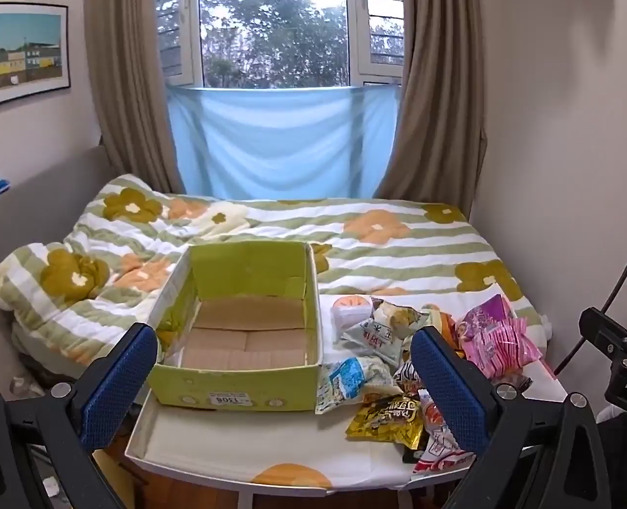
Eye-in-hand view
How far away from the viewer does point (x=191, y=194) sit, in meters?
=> It's 1.69 meters away.
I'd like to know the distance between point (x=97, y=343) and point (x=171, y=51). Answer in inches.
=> The distance is about 66 inches.
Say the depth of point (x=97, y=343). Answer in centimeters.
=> Around 72 centimeters.
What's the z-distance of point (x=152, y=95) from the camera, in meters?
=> Roughly 1.31 meters.
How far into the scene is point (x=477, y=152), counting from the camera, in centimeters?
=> Roughly 141 centimeters from the viewpoint.
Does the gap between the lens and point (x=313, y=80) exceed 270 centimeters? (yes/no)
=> no
